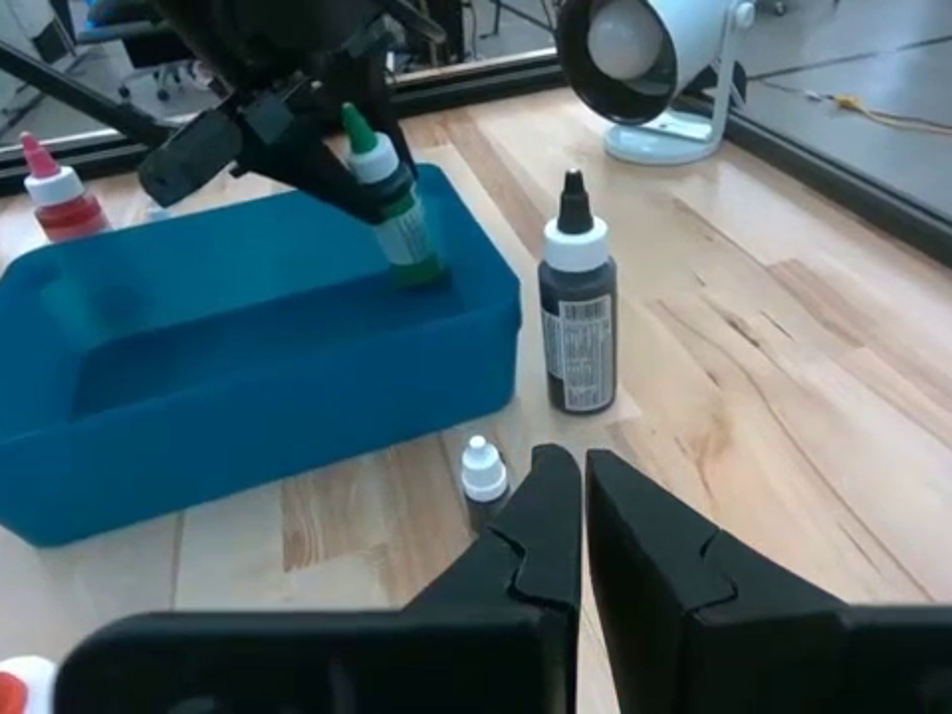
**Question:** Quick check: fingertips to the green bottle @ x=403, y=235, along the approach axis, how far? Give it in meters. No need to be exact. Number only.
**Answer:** 0.30

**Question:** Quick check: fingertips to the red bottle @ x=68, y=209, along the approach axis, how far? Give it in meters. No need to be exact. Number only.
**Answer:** 0.30

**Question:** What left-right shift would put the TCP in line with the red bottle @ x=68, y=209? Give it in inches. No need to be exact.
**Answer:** left by 11

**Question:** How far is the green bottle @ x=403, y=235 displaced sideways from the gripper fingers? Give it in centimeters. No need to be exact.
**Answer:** left by 8

